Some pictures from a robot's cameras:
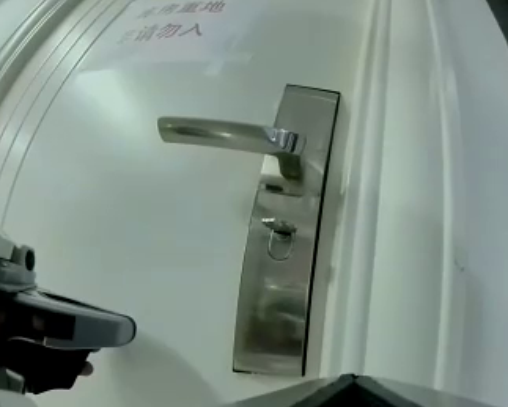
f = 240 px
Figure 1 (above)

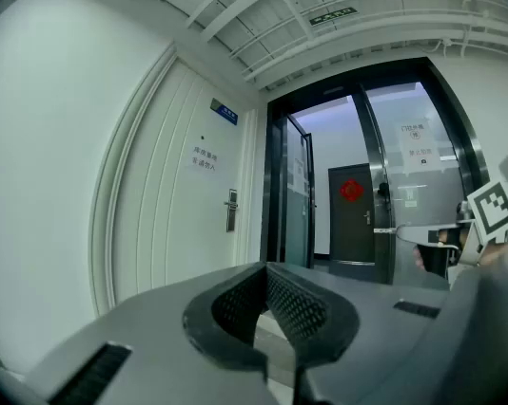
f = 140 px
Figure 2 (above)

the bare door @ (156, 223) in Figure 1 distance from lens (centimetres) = 27.3
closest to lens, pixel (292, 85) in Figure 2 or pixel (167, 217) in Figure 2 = pixel (167, 217) in Figure 2
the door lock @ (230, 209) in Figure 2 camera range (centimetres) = 112.4
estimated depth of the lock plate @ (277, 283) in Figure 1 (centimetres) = 21.5
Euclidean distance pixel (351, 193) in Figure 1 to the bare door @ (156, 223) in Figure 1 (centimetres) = 20.6
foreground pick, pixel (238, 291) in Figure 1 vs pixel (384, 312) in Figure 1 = pixel (384, 312) in Figure 1
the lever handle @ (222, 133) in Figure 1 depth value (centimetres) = 21.9
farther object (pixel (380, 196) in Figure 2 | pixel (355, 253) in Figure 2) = pixel (355, 253) in Figure 2
